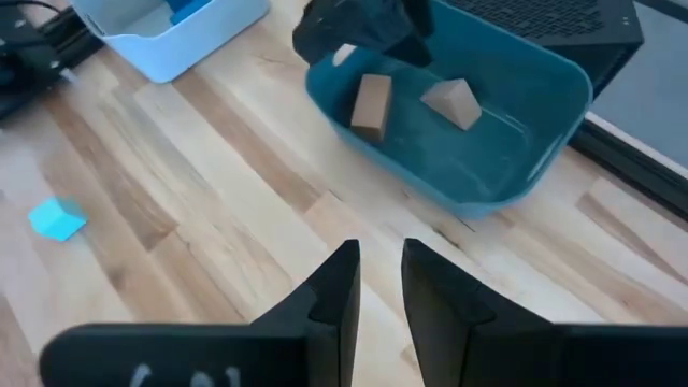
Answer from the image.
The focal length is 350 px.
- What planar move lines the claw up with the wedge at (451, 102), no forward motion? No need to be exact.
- 9 centimetres right; 2 centimetres up
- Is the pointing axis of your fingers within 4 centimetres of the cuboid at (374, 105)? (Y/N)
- Y
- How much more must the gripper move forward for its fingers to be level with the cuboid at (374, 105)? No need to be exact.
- about 25 centimetres
